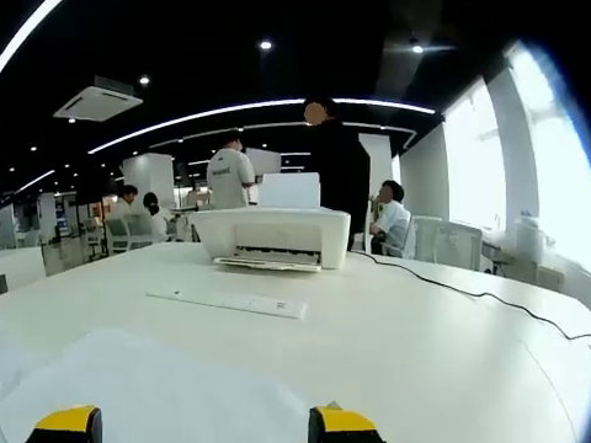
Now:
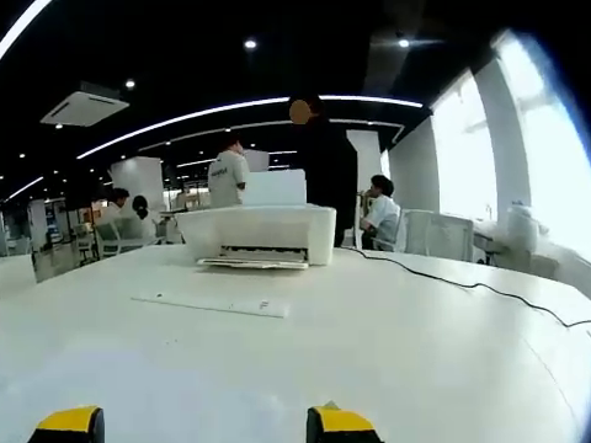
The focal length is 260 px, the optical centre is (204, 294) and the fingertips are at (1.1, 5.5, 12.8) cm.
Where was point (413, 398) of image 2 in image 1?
[417, 401]
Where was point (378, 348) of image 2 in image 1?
[387, 352]
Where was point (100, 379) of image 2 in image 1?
[112, 374]
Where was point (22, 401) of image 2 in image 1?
[35, 395]
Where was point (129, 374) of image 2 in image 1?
[146, 369]
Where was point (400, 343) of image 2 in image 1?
[408, 348]
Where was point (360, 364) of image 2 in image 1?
[369, 367]
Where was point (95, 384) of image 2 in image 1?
[107, 378]
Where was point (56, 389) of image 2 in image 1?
[69, 383]
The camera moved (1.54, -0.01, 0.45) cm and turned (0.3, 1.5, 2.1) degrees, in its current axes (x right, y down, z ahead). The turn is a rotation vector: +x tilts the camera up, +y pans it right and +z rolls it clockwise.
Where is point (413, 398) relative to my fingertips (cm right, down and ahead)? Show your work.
In image 1: (417, 401)
Lens distortion: too large to triangulate
Depth by eye ≈ 16.2 cm
Right of the camera ≈ 18.7 cm
Down from the camera ≈ 9.4 cm
Offset = (right, down, depth) - fingertips = (18.7, 9.4, 16.2) - (1.1, 5.5, 12.8) = (17.6, 3.9, 3.4) cm
Between the fingers? no
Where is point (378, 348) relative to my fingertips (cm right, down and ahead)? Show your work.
In image 1: (387, 352)
Lens distortion: too large to triangulate
Depth by eye ≈ 24.6 cm
Right of the camera ≈ 20.1 cm
Down from the camera ≈ 6.3 cm
Offset = (right, down, depth) - fingertips = (20.1, 6.3, 24.6) - (1.1, 5.5, 12.8) = (19.0, 0.8, 11.8) cm
Between the fingers? no
